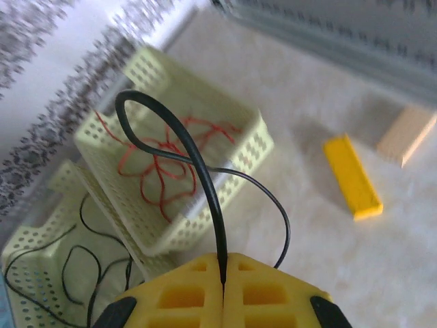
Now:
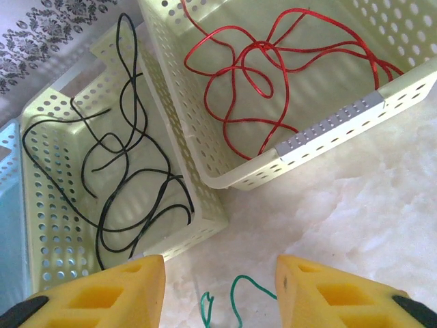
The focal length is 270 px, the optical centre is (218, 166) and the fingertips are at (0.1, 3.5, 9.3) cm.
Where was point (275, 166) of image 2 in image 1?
[189, 224]
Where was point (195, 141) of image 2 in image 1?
[134, 227]
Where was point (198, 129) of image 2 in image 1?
[137, 218]
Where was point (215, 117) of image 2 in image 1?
[152, 203]
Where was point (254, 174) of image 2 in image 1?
[176, 235]
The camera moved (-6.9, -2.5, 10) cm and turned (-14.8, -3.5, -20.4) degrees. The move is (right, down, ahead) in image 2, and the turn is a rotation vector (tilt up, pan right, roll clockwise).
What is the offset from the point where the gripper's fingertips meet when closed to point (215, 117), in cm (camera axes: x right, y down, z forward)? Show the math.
Same point in image 1: (152, 203)
Lens distortion: small
With the camera's turn undone = (152, 203) rotated by (14.8, 3.5, 20.4) degrees = (172, 112)
Shift in x = 172 - 215 = -43 px
Pixels from centre = 172 - 218 = -46 px
Depth = (focal length * move right - pixels from centre * move ahead) / shift = (270 * (-6.9) - (-46) * 10) / (-43) = (-1863 - (-460)) / (-43) = -1403 / (-43) = 32.6 cm
Right of the camera = (x - centre x) * depth / focal length = (215 - 218) * 32.6 / 270 = -0.4 cm
Down from the camera = (y - centre y) * depth / focal length = (117 - 166) * 32.6 / 270 = -5.9 cm
Offset = (right, down, depth) - fingertips = (-0.4, -5.9, 32.6) - (0.1, 3.5, 9.3) = (-0.5, -9.4, 23.3) cm
Between the fingers? no
